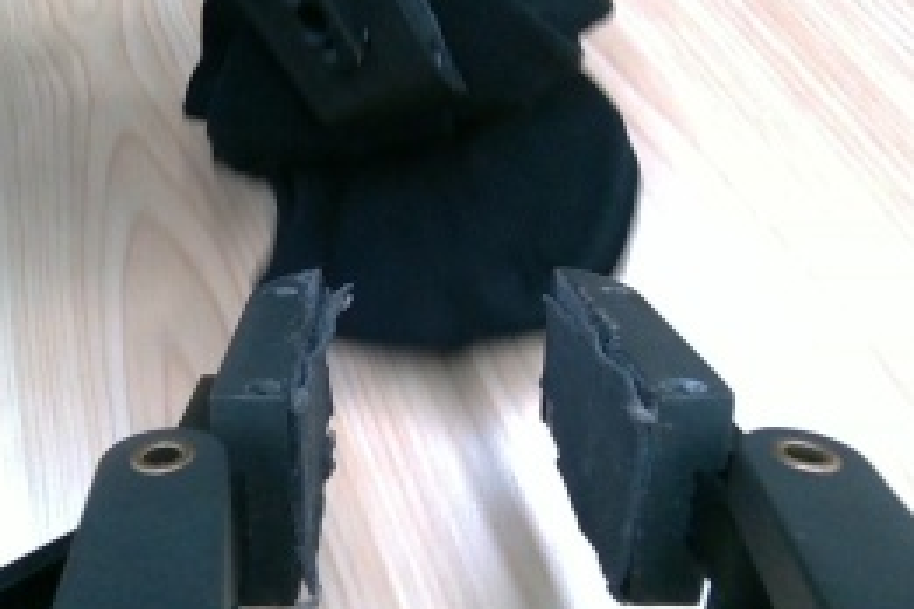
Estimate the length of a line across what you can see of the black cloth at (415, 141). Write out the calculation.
True size ≈ 8.1 cm
Edges: (264, 178), (605, 97)
Size in pixels = √((605 - 264)² + (178 - 97)²) = 350 px
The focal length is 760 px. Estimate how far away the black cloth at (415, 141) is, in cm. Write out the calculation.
Depth = focal length · true size / size in pixels = 760 · 8.1 / 350 = 17.6 cm
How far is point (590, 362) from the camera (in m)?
0.079
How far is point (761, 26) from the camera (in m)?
0.184
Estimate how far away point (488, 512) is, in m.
0.138
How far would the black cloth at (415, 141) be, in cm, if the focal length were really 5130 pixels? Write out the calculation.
Depth = focal length · true size / size in pixels = 5130 · 8.1 / 350 = 118.7 cm
